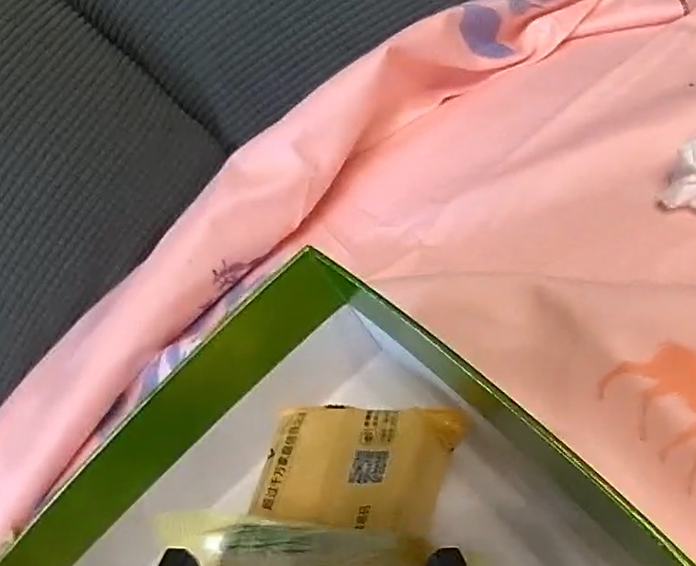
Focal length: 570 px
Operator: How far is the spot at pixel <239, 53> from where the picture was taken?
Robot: Roughly 368 mm.
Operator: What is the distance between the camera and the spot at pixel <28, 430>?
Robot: Roughly 321 mm.
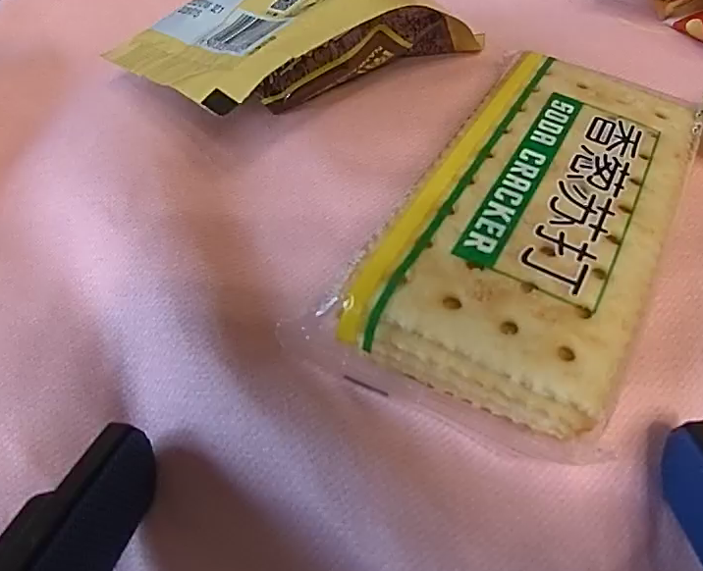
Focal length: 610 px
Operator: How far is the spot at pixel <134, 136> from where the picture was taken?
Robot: Roughly 171 mm.
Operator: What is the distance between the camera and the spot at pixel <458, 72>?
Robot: Roughly 180 mm.
